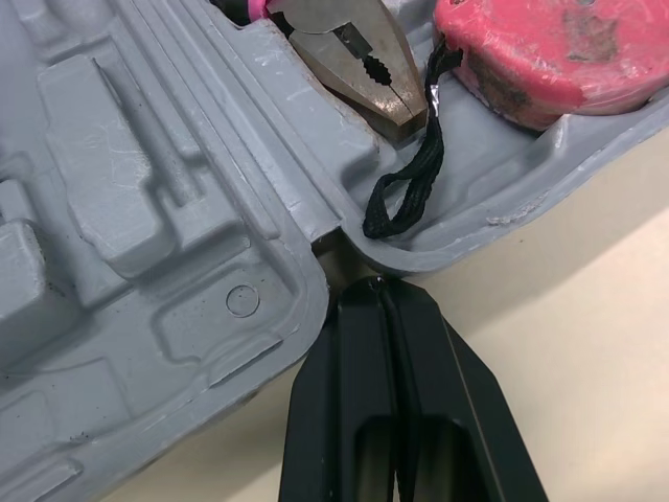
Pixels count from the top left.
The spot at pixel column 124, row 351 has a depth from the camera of 3.8 inches.
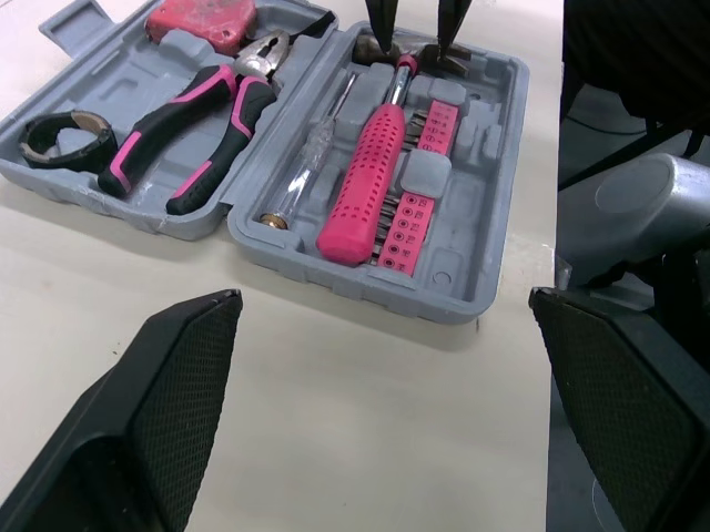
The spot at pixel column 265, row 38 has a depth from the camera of 10.8 inches.
